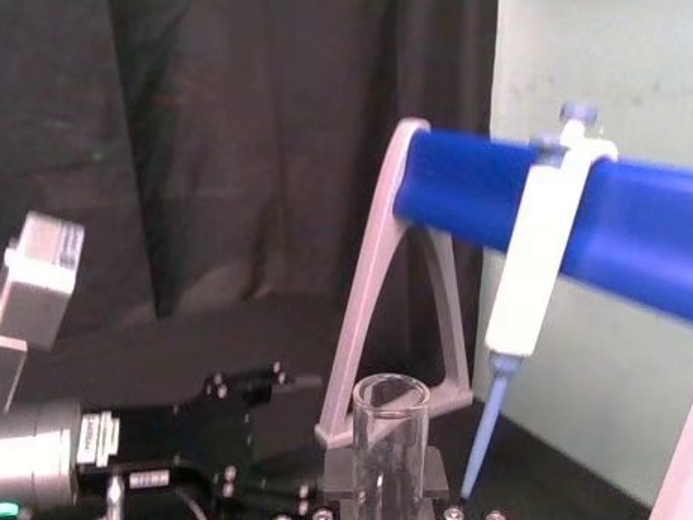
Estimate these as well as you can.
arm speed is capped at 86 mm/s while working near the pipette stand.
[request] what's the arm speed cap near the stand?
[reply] 86 mm/s
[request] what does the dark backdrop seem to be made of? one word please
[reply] fabric
[request] The spot at 605,266 and the test tube at pixel 391,478: which one is nearer to the camera? Answer in JSON.
[reply] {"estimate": "test tube at pixel 391,478"}
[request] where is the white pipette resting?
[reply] it's hanging on the blue bar of the rack.
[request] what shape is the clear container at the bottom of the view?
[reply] it's a tall cylinder with a round open top.
